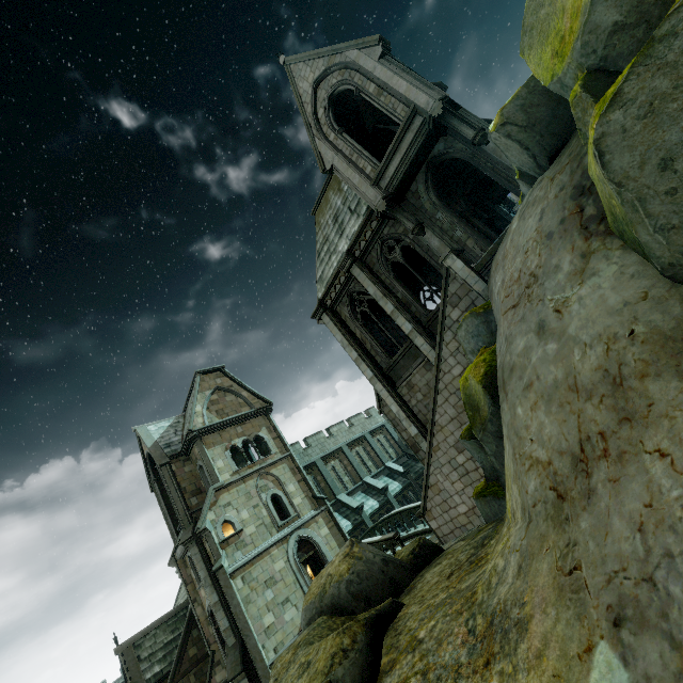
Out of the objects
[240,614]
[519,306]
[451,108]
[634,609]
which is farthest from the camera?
[240,614]

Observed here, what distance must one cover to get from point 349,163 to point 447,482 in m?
13.9

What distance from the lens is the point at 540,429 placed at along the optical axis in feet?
15.0

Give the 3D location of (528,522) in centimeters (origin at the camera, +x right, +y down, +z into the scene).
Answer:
(240, 231, 437)

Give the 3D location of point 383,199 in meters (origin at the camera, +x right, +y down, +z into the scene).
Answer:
(1.74, -5.90, 14.13)

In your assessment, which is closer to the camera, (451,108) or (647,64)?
(647,64)

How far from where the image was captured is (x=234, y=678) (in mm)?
17328

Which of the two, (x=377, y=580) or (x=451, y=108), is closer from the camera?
(x=377, y=580)

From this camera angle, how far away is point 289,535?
21.4m

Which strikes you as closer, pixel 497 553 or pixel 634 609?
pixel 634 609

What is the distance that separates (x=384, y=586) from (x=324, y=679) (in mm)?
2999

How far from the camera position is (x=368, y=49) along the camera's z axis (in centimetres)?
1370

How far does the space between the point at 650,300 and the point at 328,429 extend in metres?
29.9

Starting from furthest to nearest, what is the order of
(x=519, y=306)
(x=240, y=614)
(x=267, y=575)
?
1. (x=267, y=575)
2. (x=240, y=614)
3. (x=519, y=306)

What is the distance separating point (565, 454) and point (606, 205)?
10.5 feet

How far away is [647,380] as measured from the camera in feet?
11.1

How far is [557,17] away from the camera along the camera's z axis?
18.9 ft

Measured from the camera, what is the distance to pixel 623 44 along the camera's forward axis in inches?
180

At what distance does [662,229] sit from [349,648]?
687cm

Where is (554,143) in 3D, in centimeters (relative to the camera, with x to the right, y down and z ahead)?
(431, -401, 691)

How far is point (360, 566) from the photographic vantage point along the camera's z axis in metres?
7.95

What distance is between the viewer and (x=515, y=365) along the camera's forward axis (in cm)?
565

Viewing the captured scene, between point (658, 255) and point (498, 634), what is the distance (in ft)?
14.2
